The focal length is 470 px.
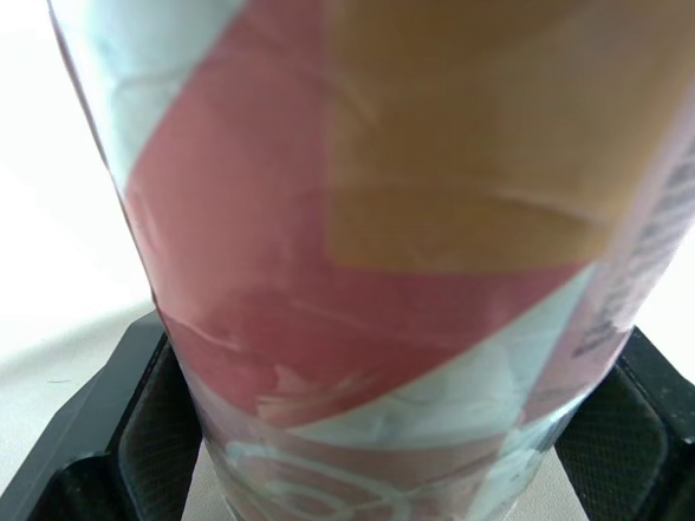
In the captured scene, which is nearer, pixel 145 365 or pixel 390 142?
pixel 390 142

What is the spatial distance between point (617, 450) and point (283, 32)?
0.07 m

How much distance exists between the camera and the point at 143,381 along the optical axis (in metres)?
0.06

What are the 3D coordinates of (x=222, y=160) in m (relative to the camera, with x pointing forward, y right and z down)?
(0.044, -0.012, -0.010)

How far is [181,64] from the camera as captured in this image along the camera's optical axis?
4.1 centimetres

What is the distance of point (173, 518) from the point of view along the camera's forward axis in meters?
0.07

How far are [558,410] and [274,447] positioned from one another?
3.9 centimetres

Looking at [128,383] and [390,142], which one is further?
[128,383]

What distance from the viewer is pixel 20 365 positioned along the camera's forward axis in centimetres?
10.8

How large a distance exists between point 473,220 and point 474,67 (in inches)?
0.54

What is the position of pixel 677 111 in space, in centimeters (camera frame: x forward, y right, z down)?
(4.5, 3.2, -1.4)

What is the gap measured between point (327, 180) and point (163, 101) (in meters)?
0.02

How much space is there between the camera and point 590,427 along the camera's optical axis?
6.8 centimetres

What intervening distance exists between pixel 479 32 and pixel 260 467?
56 millimetres

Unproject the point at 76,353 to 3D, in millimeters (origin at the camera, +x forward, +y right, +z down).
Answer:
(111, -66, 23)

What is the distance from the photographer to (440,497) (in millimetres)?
60

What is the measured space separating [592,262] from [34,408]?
0.11 metres

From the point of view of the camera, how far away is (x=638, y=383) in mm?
62

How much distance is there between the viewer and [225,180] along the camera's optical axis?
45 mm

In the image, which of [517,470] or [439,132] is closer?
[439,132]

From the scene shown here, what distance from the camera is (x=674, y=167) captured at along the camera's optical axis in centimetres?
4.8
